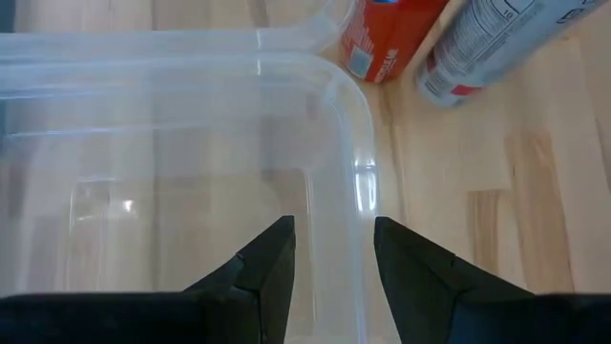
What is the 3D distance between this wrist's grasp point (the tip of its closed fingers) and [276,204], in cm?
16.3

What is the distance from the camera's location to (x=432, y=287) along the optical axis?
67mm

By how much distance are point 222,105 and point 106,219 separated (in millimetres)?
140

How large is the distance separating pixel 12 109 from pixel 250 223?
9.45 inches

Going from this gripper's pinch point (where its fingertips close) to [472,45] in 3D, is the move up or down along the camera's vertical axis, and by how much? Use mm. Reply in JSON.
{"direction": "up", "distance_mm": 103}

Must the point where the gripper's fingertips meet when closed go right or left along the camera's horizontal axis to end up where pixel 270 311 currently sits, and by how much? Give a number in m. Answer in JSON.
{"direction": "left", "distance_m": 0.018}

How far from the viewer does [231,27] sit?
29.3 cm

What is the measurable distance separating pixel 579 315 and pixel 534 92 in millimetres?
321

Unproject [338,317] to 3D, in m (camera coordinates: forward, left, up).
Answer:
(0.255, -0.025, -0.118)

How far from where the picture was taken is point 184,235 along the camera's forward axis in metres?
0.26

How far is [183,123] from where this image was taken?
0.910ft

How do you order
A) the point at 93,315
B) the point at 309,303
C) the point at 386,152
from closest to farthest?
the point at 93,315 < the point at 309,303 < the point at 386,152

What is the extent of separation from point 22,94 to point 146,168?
0.14 meters

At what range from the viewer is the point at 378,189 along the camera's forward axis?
10.63 inches

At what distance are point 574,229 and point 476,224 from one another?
0.09 metres

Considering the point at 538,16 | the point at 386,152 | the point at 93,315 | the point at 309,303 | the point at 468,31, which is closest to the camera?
the point at 93,315

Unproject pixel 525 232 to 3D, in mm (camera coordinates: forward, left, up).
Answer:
(267, -189, -50)

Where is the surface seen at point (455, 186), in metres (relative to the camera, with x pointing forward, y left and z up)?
(0.272, -0.130, -0.010)

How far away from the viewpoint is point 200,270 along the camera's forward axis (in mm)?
259

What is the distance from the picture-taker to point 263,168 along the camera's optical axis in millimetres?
272

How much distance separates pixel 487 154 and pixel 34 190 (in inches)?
15.78

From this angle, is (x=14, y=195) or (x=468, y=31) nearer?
(x=468, y=31)

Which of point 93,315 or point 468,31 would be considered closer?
point 93,315

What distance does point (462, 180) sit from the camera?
0.895 feet

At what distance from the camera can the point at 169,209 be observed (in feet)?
0.87

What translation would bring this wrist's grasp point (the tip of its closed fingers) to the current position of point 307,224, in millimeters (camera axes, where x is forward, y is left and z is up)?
(156, 10, -23)
